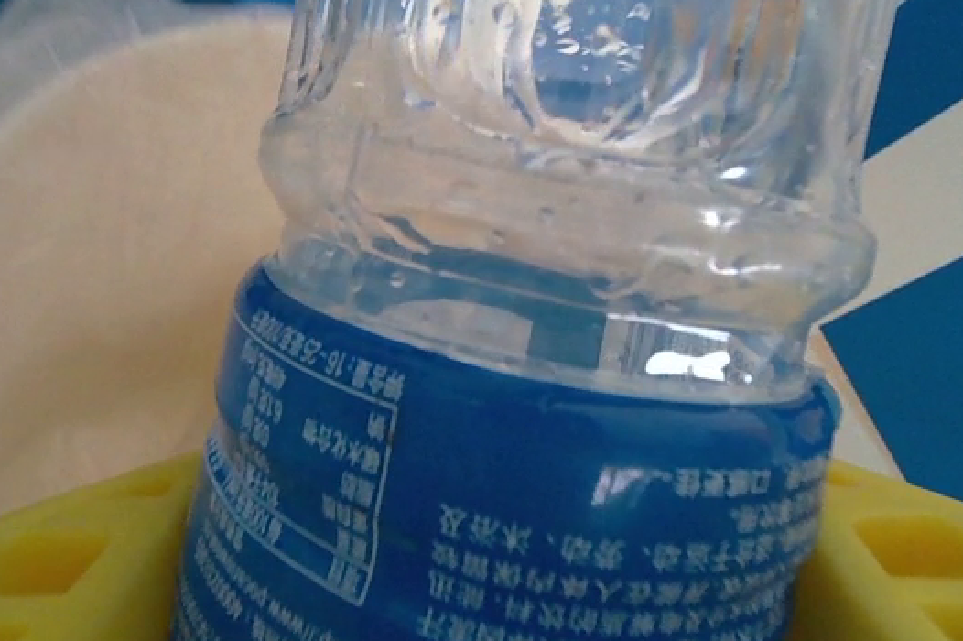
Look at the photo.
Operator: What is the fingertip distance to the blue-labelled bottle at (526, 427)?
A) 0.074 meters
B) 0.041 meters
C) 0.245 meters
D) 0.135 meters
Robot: B
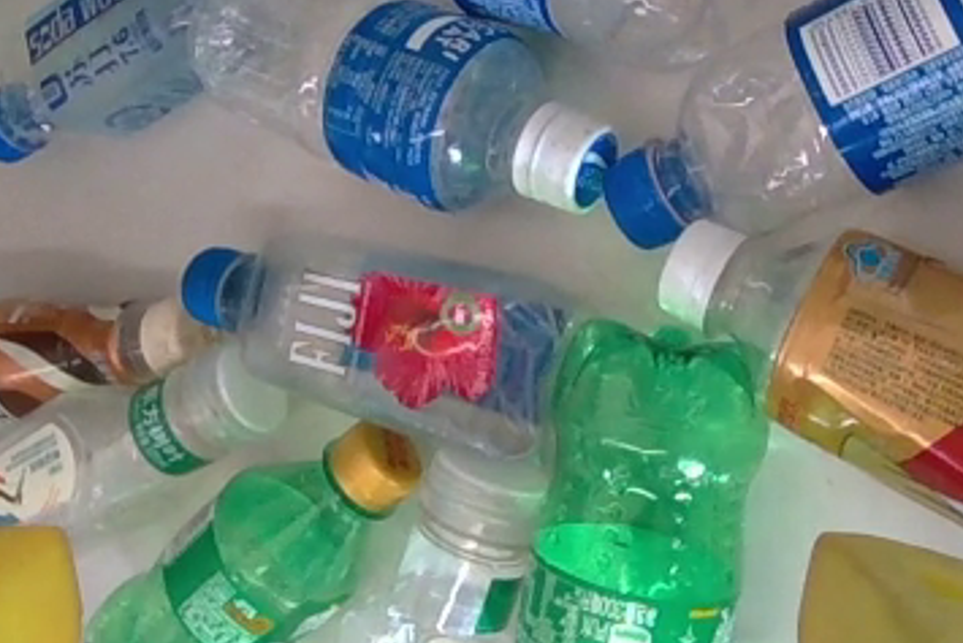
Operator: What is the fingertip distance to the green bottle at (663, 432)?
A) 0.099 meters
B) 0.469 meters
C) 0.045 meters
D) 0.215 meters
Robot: D
